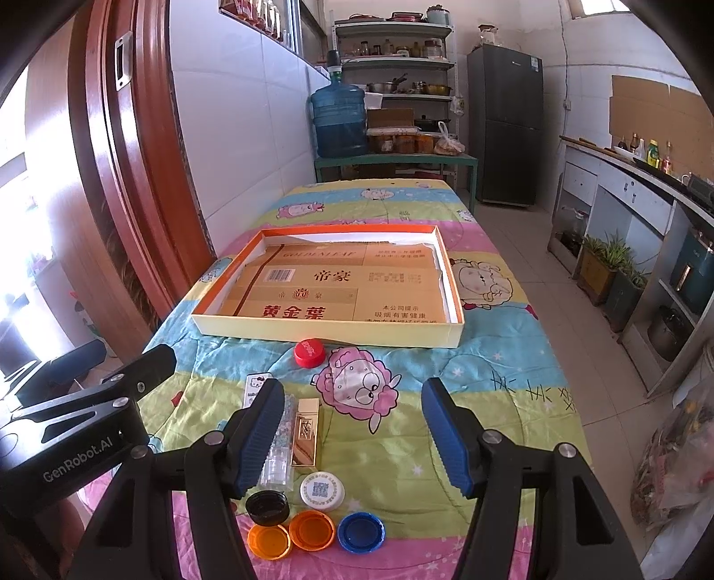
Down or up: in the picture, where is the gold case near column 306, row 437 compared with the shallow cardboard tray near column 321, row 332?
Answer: down
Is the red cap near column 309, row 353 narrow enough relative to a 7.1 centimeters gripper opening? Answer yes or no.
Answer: yes
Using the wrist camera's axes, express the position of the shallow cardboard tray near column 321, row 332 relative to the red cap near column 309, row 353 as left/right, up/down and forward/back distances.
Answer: 1.1 centimeters to the right, 1.9 centimeters up and 1.0 centimeters forward
